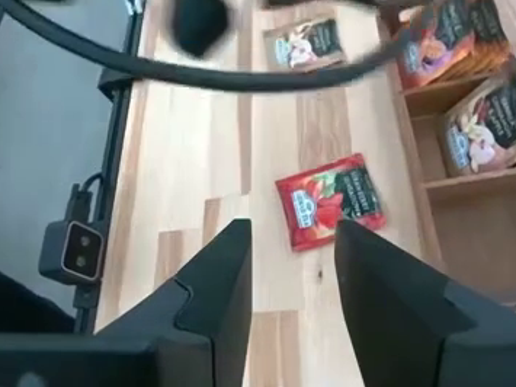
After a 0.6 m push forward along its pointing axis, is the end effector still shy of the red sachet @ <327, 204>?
No.
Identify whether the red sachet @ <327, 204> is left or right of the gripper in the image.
right
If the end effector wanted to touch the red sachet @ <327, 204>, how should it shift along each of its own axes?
Right 0.052 m; down 0.114 m; forward 0.244 m.
